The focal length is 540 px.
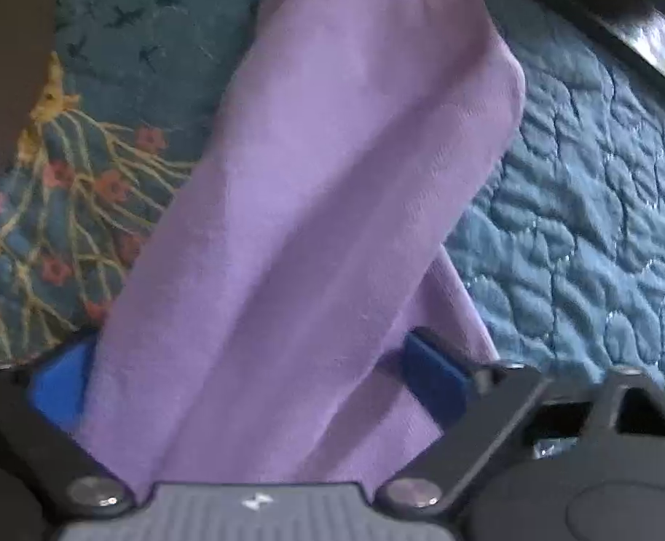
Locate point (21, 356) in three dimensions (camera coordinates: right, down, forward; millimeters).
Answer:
(-82, 26, 129)

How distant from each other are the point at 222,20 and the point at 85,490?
0.155 metres

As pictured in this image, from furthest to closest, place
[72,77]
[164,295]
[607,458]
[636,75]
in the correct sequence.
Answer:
[636,75], [72,77], [164,295], [607,458]

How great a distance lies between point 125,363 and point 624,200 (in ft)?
0.560

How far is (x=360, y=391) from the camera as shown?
0.477 feet

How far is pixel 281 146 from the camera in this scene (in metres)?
0.155

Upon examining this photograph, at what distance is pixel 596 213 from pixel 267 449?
0.130 m

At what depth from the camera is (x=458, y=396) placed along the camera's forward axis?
0.112 m

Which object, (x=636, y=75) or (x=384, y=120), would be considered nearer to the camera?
(x=384, y=120)

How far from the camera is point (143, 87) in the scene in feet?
0.509

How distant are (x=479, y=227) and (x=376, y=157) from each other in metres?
0.038

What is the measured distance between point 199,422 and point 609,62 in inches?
8.20

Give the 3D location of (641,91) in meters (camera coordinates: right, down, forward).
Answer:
(0.137, -0.071, 0.200)

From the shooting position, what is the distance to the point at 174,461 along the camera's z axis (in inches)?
5.00

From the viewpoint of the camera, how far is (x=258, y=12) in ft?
0.556

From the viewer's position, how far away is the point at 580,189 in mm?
172

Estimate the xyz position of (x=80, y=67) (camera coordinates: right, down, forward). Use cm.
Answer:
(-8.0, -6.4, 15.2)

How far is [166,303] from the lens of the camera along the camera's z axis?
129 mm

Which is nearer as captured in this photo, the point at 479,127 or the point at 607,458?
the point at 607,458

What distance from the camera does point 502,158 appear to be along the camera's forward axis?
0.169 meters

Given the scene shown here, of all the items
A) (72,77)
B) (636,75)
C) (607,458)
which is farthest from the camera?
(636,75)

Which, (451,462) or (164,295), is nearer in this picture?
(451,462)

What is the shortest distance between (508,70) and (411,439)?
0.118m
